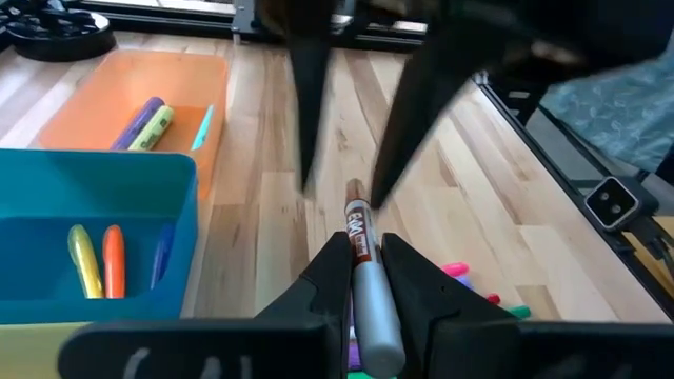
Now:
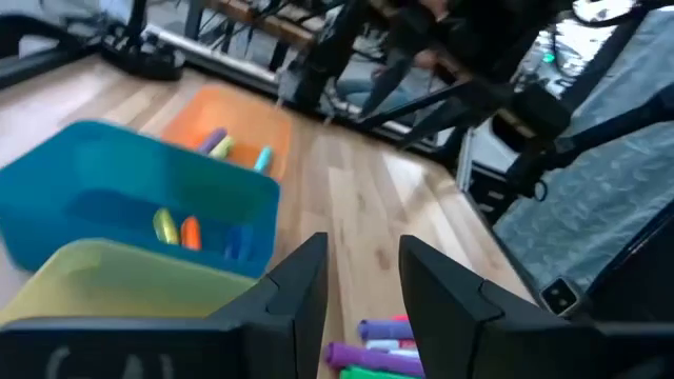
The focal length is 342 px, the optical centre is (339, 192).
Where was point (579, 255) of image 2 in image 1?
[657, 111]
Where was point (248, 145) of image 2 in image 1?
[193, 108]
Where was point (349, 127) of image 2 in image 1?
[328, 44]
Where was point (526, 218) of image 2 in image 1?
[584, 86]
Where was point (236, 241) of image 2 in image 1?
[171, 241]
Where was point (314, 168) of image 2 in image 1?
[280, 113]
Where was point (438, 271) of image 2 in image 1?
on the gripper
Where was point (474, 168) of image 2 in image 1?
hidden
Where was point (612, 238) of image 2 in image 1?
out of view
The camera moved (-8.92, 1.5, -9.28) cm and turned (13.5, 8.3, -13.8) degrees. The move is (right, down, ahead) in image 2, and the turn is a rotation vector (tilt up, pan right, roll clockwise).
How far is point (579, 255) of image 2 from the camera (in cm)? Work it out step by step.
Same point in image 1: (657, 111)
Lens distortion: small
Without the rotation = (657, 111) rotated by (-13.5, -8.3, 13.8) degrees = (574, 260)
Parallax in x = 574 − 579 = -5 px, too small to triangulate
Estimated depth ≈ 221.6 cm
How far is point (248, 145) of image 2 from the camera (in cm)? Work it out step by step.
Same point in image 1: (193, 108)
Lens distortion: small
Without the rotation = (193, 108) rotated by (-13.5, -8.3, 13.8) degrees = (154, 148)
Parallax in x = 154 − 248 = -94 px
Pixels from centre = 154 − 339 = -185 px
Depth = (focal length × move right − pixels from centre × move ahead) ÷ parallax = (342 × (-8.92) − (-185) × (-9.28)) ÷ (-94) = (-3050.64 − 1716.8) ÷ (-94) = -4767.44 ÷ (-94) = 50.7 cm
